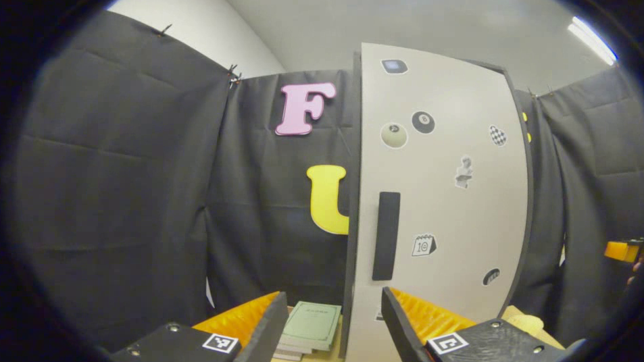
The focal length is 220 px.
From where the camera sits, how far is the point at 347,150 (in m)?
0.92

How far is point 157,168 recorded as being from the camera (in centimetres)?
71.2

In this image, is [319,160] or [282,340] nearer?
[282,340]

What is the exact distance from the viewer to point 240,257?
0.89m

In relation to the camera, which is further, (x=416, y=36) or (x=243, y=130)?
(x=416, y=36)

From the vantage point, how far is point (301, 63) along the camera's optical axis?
258.9 centimetres

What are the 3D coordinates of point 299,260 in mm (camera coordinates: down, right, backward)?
(374, -97, -841)

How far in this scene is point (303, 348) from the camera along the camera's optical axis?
17.35 inches

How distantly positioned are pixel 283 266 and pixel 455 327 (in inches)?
34.55

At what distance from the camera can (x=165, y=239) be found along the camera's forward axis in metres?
0.69

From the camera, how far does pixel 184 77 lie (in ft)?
2.75

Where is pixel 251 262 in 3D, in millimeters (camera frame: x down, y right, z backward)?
(413, -326, -874)

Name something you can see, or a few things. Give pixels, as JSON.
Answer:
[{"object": "cabinet", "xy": [440, 203]}]

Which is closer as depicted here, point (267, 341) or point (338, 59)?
point (267, 341)

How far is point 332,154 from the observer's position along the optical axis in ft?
3.04

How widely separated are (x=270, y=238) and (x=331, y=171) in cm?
42.0

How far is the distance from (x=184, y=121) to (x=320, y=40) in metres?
2.12

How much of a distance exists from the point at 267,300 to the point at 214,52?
6.827 feet
